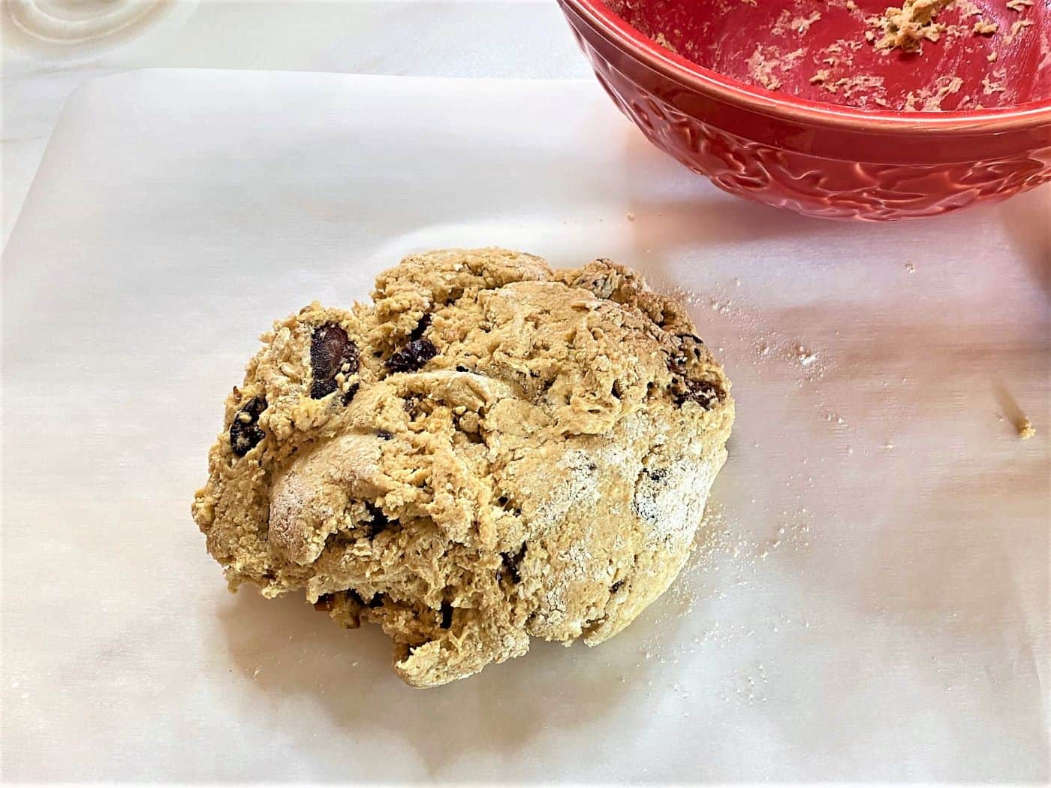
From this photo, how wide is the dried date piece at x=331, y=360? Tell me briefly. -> I'd estimate 1.8 centimetres.
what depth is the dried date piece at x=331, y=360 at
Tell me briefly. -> Looks like 42.4 centimetres.
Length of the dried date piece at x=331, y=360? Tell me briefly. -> close to 2.5 centimetres
